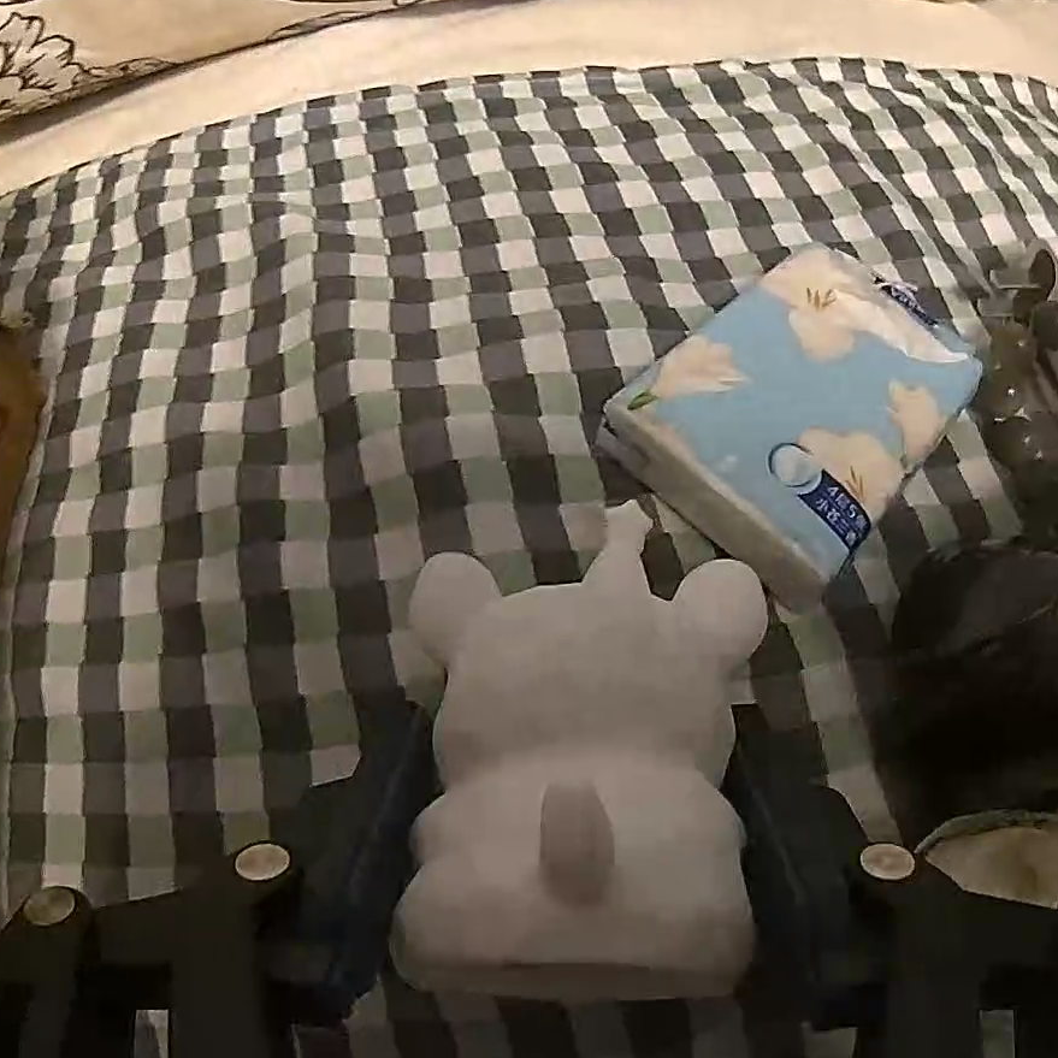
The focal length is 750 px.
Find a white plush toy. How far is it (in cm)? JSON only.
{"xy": [581, 837], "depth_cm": 7.5}
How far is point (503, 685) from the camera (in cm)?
9.7
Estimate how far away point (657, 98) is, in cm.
20.7
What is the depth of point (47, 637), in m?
0.125
